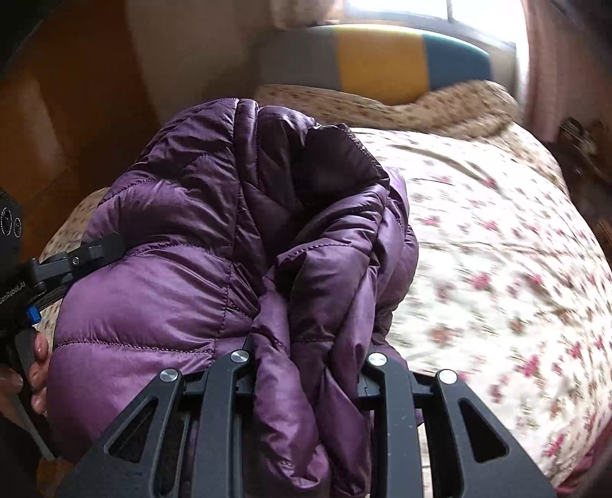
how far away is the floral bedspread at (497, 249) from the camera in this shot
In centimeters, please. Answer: The depth is 24 cm.
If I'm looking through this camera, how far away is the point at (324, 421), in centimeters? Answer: About 6 cm.
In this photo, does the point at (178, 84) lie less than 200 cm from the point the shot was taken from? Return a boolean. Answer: True
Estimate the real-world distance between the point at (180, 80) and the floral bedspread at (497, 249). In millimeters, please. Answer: That's roughly 1790 mm.
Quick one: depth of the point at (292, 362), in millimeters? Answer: Roughly 77 mm.
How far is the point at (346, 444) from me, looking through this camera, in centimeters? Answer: About 6 cm.
